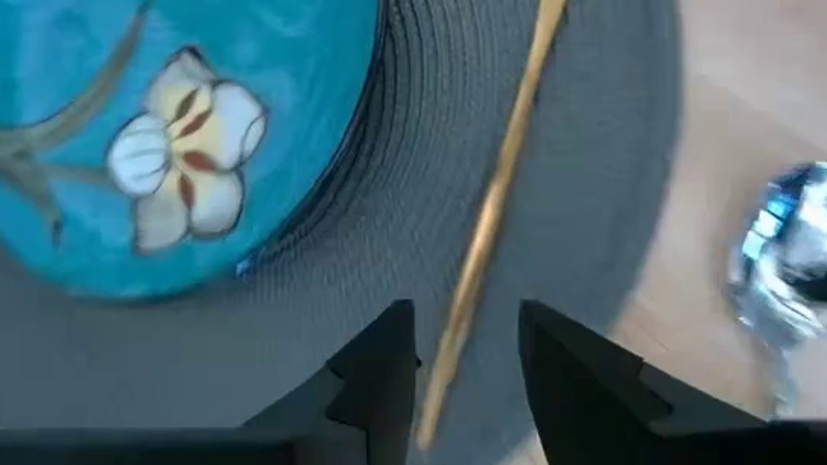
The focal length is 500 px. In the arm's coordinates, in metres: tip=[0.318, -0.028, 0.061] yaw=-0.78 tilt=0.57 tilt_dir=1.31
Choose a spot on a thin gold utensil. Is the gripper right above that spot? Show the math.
Thin gold utensil: at (479, 254)
Going straight down, the gripper lands at: (511, 314)
Offset right in the image ~ -0.010 m
Offset up in the image ~ 0.021 m
Image right, in the arm's axes = (cos(yaw), sin(yaw)) = (cos(-0.78), sin(-0.78)) = (0.711, -0.703)
Image up, in the arm's axes = (-sin(yaw), cos(yaw)) = (0.703, 0.711)
Move = offset right * image right + offset up * image up = -0.010 * (0.711, -0.703) + 0.021 * (0.703, 0.711) = (0.008, 0.022) m
Target = tip + move = (0.318, -0.028) + (0.008, 0.022) = (0.326, -0.006) m
Distance to move = sqrt(0.008**2 + 0.022**2) = 0.023 m
Lined up (within 0.02 m)? 0.023 >= 0.02, so no
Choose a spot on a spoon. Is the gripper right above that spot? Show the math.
Spoon: at (797, 259)
Going straight down, the gripper lands at: (511, 314)
Offset right in the image ~ 0.086 m
Offset up in the image ~ 0.017 m
Image right, in the arm's axes = (cos(yaw), sin(yaw)) = (cos(-0.78), sin(-0.78)) = (0.711, -0.703)
Image up, in the arm's axes = (-sin(yaw), cos(yaw)) = (0.703, 0.711)
Move = offset right * image right + offset up * image up = 0.086 * (0.711, -0.703) + 0.017 * (0.703, 0.711) = (0.073, -0.048) m
Target = tip + move = (0.318, -0.028) + (0.073, -0.048) = (0.391, -0.076) m
Distance to move = sqrt(0.073**2 + (-0.048)**2) = 0.087 m
Lined up (within 0.02 m)? 0.087 >= 0.02, so no
